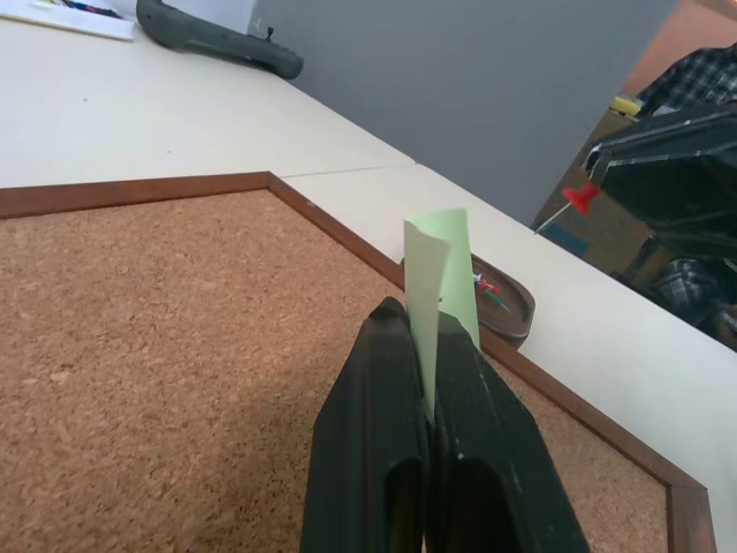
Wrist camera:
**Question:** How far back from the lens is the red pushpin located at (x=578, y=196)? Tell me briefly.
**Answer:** Measured from the camera, the red pushpin located at (x=578, y=196) is 10.8 cm away.

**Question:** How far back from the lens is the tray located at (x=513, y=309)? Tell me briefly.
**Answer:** Measured from the camera, the tray located at (x=513, y=309) is 28.8 cm away.

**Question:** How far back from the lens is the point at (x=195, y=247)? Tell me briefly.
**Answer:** Measured from the camera, the point at (x=195, y=247) is 20.1 cm away.

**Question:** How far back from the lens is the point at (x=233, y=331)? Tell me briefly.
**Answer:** Measured from the camera, the point at (x=233, y=331) is 16.8 cm away.

